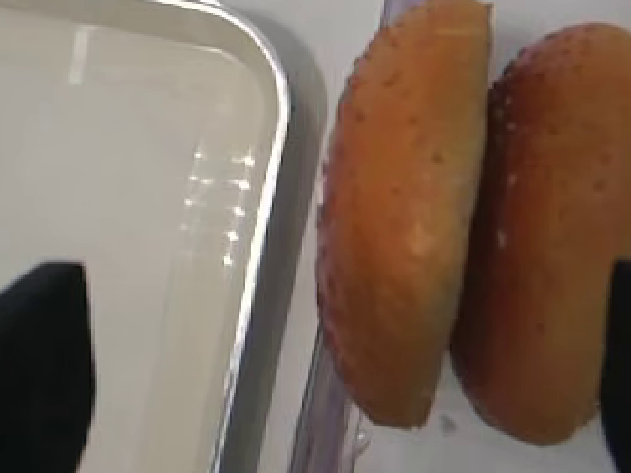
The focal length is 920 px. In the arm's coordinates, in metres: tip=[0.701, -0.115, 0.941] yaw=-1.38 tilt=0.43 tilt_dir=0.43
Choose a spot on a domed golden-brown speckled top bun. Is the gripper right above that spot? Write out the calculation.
Domed golden-brown speckled top bun: at (405, 151)
Spot straight below the gripper: (370, 280)
Error right in the picture ≈ 0.007 m
Error up in the picture ≈ 0.023 m
Picture right, in the arm's axes = (cos(yaw), sin(yaw)) = (cos(-1.38), sin(-1.38)) = (0.190, -0.982)
Picture up, in the arm's axes = (-sin(yaw), cos(yaw)) = (0.982, 0.190)
Move = error right × picture right + error up × picture up = 0.007 × (0.190, -0.982) + 0.023 × (0.982, 0.190) = (0.024, -0.003) m
Goal = tip + move = (0.701, -0.115) + (0.024, -0.003) = (0.725, -0.118) m
Length of the move = √(0.024² + (-0.003)²) = 0.024 m
Lined up (within 0.02 m)? 0.024 ≥ 0.02, so no
